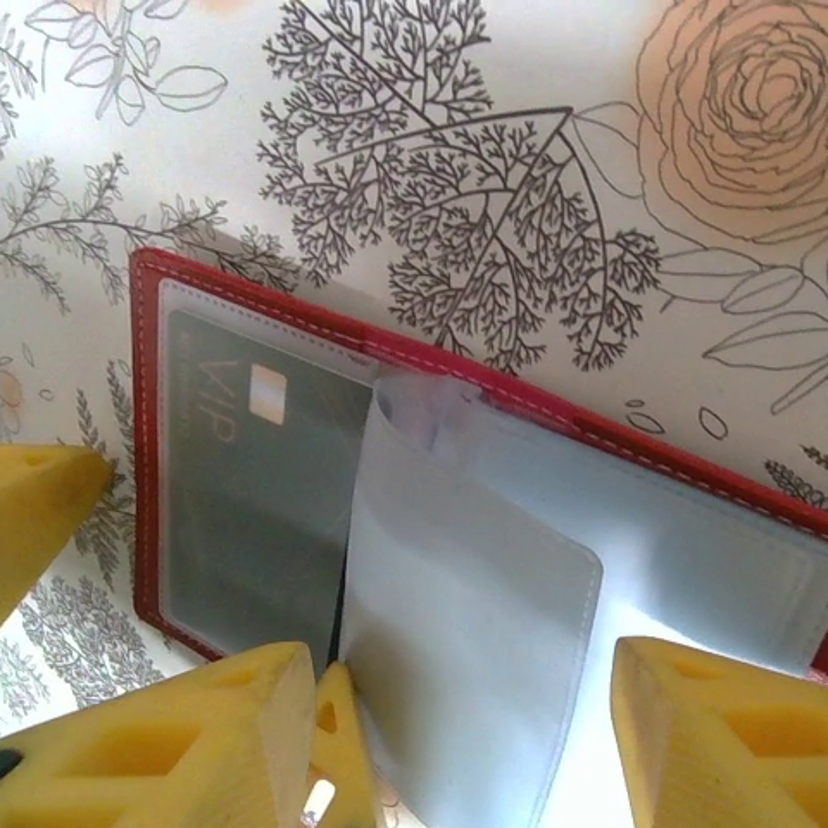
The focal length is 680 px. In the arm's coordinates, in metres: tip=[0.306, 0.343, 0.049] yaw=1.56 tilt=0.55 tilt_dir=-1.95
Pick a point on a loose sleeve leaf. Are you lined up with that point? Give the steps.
Loose sleeve leaf: at (468, 621)
Spot straight below the gripper: (515, 613)
Gap right in the image ≈ -0.008 m
Gap up in the image ≈ -0.004 m
Image right, in the arm's axes = (cos(yaw), sin(yaw)) = (cos(1.56), sin(1.56)) = (0.011, 1.000)
Image up, in the arm's axes = (-sin(yaw), cos(yaw)) = (-1.000, 0.011)
Move = gap right · image right + gap up · image up = -0.008 · (0.011, 1.000) + (-0.004) · (-1.000, 0.011) = (0.004, -0.008) m
Goal = tip + move = (0.306, 0.343) + (0.004, -0.008) = (0.310, 0.335) m
Length of the move = √(0.004² + (-0.008)²) = 0.009 m
Lined up (within 0.02 m)? 0.009 < 0.02, so yes
